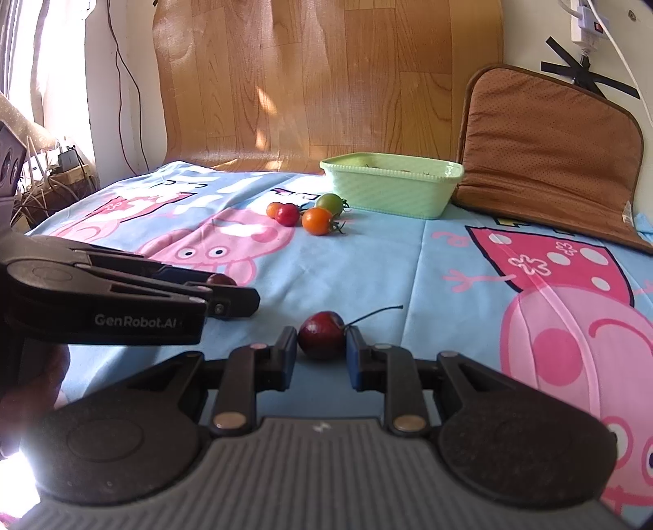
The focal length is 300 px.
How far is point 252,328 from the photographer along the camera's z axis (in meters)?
0.18

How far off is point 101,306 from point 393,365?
9.6 cm

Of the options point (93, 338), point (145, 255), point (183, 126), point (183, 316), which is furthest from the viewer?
point (183, 126)

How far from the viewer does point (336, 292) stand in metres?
0.21

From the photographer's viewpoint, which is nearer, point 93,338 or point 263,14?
point 93,338

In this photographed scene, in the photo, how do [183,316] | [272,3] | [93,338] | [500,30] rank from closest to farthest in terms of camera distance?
[93,338] → [183,316] → [500,30] → [272,3]

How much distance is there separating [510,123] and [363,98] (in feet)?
0.85

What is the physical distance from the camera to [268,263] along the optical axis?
250mm

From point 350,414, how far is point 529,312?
14.6cm

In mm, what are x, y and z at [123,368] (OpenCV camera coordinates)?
(-117, 64, 146)

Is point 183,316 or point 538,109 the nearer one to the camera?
point 183,316

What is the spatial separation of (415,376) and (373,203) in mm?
294

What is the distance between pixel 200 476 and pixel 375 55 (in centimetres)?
55.1

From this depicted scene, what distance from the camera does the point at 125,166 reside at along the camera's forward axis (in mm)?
717

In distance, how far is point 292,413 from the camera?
0.13 metres

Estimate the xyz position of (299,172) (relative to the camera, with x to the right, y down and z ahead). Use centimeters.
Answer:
(-3.8, -17.2, 56.4)

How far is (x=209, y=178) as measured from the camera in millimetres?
557

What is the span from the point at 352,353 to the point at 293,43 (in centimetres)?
57.0

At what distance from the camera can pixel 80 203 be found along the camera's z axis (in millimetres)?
466

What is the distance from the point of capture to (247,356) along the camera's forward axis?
8.7cm

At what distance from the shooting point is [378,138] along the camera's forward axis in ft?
1.68

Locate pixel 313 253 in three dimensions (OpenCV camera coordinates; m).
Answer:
(-0.005, -0.008, 0.263)

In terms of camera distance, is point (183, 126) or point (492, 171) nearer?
point (492, 171)
